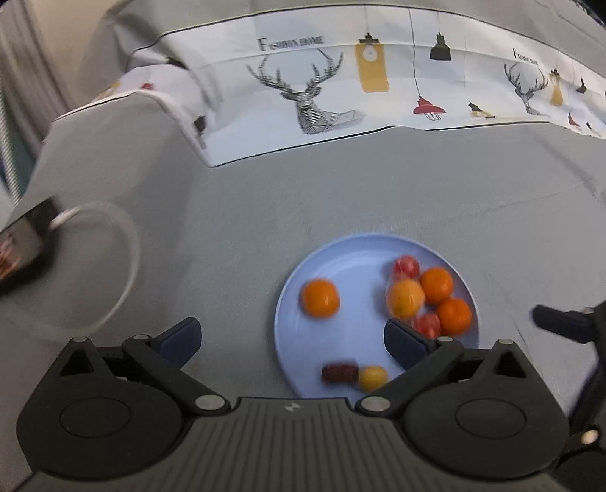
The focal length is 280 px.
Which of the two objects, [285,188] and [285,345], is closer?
[285,345]

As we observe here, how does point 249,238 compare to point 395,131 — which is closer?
point 249,238

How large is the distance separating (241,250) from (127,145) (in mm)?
187

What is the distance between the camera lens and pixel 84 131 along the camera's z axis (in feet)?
0.820

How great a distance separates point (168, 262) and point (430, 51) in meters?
0.635

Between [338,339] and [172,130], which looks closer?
[338,339]

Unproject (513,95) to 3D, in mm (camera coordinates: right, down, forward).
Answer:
(571, -411, 484)

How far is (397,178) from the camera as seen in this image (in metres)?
0.387

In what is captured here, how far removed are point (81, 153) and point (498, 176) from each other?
59.0cm

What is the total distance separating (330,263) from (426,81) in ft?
1.646

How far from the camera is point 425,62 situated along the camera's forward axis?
0.457 m

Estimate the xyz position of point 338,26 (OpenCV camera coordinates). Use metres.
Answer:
(0.084, -0.443, 0.415)

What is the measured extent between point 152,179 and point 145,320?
15.7 centimetres

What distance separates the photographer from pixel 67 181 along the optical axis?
0.643 ft

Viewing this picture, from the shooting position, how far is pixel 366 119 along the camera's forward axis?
0.474 m

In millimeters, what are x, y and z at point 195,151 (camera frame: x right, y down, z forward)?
(-159, -160, 406)

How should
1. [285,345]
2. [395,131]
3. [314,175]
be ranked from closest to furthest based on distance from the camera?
[285,345], [314,175], [395,131]

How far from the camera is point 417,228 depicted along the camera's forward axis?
1.092ft

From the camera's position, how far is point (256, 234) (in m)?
0.346

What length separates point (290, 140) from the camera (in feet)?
1.517

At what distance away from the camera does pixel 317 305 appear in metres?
0.259

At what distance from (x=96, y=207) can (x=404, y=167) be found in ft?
1.328

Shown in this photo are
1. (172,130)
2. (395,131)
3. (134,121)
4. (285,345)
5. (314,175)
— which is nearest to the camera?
(285,345)
